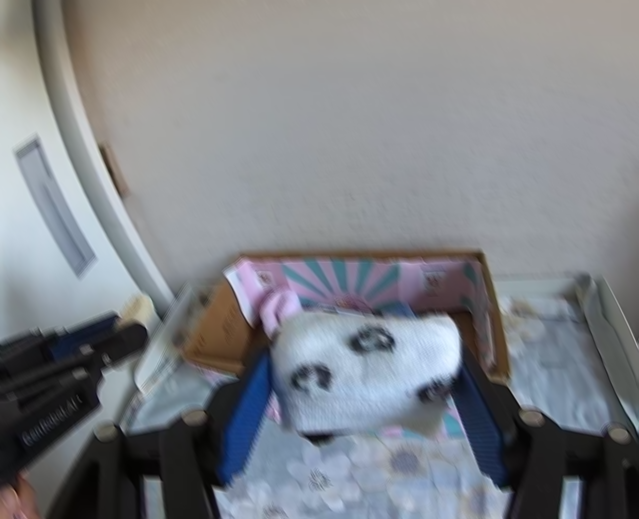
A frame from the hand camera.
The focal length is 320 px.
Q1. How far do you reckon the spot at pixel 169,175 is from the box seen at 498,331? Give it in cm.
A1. ~43.2 cm

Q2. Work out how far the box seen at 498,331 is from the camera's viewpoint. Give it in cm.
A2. ~25.3 cm

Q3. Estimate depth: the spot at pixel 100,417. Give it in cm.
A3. ~36.1 cm

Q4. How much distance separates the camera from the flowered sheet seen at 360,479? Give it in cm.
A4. ~27.5 cm

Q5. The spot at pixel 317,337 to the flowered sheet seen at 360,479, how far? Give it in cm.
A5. ~26.2 cm

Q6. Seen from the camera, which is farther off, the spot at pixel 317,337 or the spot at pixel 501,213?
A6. the spot at pixel 501,213

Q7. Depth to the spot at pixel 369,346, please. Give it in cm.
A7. ~10.1 cm

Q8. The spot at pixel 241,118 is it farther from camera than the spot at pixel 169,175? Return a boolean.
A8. false

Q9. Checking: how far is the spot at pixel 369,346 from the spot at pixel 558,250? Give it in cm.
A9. ~36.9 cm

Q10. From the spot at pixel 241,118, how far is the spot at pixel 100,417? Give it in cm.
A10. ~45.5 cm

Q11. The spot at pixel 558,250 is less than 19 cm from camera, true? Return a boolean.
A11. false

